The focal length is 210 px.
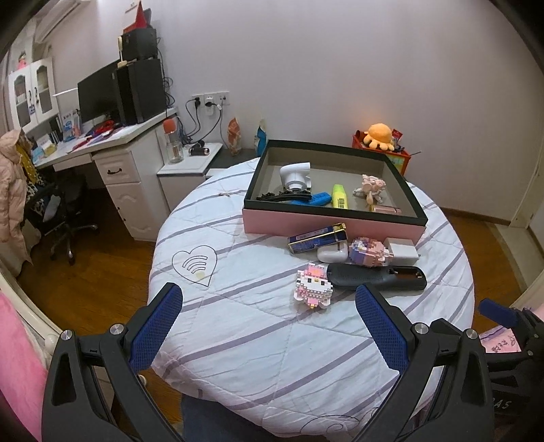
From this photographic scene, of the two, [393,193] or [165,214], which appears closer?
[393,193]

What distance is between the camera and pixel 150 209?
1036mm

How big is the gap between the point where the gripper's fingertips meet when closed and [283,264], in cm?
14.1

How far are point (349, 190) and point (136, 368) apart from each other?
0.417 meters

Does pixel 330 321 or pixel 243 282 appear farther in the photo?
pixel 243 282

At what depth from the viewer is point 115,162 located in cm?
82.4

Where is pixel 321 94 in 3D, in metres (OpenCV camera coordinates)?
(0.314, -0.747, 1.014)

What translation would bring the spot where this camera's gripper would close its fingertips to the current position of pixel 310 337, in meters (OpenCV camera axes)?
(0.047, 0.086, 0.064)

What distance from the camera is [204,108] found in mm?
1125

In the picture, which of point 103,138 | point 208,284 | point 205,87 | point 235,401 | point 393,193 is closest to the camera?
point 235,401

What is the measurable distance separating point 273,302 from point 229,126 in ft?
3.648

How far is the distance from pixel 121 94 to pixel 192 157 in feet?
1.944

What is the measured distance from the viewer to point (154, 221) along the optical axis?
1100 millimetres

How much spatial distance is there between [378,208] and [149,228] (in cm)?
124.0

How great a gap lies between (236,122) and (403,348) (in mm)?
1297

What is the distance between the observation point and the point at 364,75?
88.4 centimetres

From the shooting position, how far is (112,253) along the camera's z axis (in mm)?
1158

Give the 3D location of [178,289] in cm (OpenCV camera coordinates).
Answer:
(-4.8, 3.6, 10.3)

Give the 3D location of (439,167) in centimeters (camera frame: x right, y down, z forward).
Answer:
(132.8, -43.1, 115.6)

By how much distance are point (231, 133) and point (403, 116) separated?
1098 mm

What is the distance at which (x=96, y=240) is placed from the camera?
1.239 m

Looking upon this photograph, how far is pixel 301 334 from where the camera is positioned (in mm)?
198

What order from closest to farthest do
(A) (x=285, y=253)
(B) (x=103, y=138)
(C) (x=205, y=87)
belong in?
1. (A) (x=285, y=253)
2. (B) (x=103, y=138)
3. (C) (x=205, y=87)

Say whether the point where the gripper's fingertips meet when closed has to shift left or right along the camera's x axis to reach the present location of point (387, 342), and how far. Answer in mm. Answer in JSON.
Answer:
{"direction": "right", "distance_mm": 52}

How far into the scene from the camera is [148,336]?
0.221ft

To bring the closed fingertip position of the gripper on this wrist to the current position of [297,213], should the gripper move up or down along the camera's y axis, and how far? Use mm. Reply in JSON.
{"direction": "up", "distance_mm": 48}
